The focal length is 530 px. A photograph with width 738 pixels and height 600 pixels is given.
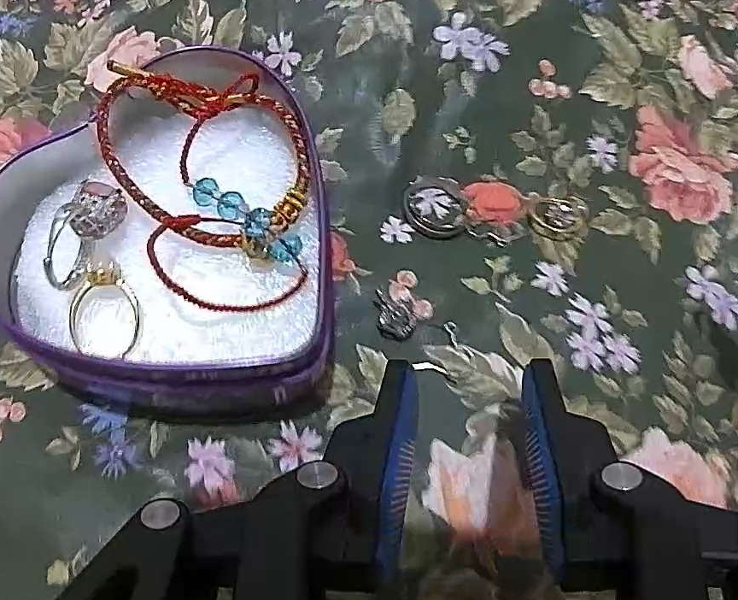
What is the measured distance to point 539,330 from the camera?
0.15 m

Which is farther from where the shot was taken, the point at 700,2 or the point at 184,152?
the point at 700,2

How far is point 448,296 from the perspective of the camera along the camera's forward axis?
0.499 feet

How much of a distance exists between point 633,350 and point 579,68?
0.12 meters

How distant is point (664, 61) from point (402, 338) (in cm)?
18.1

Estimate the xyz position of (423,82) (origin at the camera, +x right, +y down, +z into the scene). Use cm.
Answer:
(1.7, -7.6, 17.3)

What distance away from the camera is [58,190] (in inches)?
4.93

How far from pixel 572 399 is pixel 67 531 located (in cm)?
14.1

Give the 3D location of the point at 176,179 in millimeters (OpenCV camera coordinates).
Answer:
(-53, -31, 132)

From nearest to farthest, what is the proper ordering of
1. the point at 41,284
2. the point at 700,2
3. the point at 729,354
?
the point at 41,284 → the point at 729,354 → the point at 700,2

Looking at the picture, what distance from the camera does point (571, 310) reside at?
0.507 feet

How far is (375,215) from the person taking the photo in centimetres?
16.6

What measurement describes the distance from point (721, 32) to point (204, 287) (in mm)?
294

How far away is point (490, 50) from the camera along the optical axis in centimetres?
17.6

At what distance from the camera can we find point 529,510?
126 mm

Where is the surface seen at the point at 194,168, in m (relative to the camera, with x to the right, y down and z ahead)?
(-0.048, -0.034, 0.133)

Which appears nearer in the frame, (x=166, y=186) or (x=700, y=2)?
(x=166, y=186)

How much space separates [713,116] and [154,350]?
0.805 ft

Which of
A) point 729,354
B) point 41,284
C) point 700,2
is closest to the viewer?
point 41,284

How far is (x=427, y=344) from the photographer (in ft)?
0.48

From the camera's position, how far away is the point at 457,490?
12.8cm
